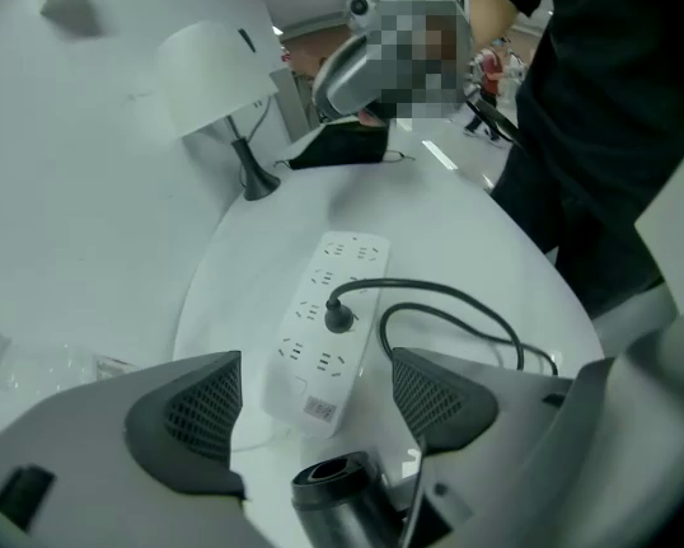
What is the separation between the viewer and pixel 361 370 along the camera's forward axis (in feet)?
0.579

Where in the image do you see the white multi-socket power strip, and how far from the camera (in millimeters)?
[323,267], 227 millimeters

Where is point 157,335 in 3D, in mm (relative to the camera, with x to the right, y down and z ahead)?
(-268, 96, 203)

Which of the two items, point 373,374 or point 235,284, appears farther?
point 235,284

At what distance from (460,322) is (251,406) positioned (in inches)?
9.30

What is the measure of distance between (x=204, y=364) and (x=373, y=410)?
15.7cm

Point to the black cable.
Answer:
[468,300]

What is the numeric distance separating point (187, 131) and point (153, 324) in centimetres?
31.0

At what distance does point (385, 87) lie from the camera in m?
0.097

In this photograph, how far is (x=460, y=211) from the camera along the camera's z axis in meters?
0.276

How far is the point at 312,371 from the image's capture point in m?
0.168

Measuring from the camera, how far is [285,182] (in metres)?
0.414

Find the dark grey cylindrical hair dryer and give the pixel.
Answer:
[343, 519]

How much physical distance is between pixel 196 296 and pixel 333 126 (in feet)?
2.216

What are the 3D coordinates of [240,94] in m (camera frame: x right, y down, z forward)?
(-0.150, -0.278, 0.199)

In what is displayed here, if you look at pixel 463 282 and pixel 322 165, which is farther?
pixel 322 165

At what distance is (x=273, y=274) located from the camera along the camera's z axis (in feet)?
0.878

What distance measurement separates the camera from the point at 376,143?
436 millimetres

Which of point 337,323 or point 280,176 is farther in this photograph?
point 280,176

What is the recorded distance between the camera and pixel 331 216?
314 mm
